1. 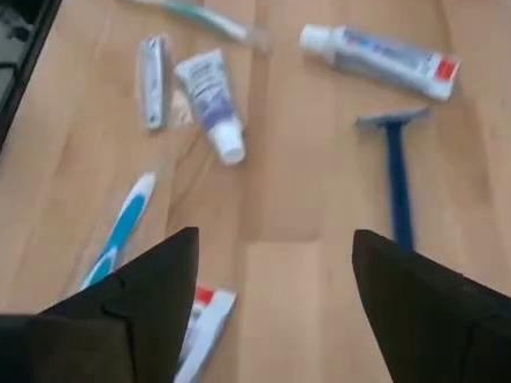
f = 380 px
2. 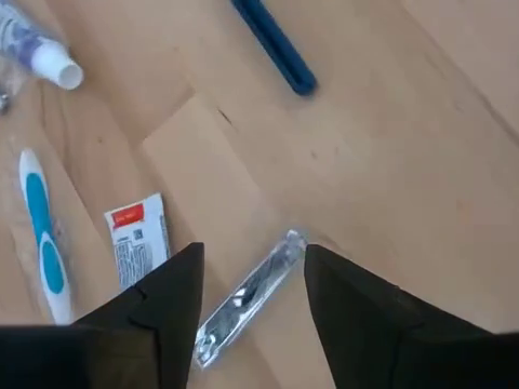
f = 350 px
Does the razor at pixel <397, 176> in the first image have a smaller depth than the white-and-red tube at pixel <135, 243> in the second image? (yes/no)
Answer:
no
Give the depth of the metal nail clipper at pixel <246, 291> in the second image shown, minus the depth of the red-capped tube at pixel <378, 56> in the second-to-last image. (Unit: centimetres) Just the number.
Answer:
-7.3
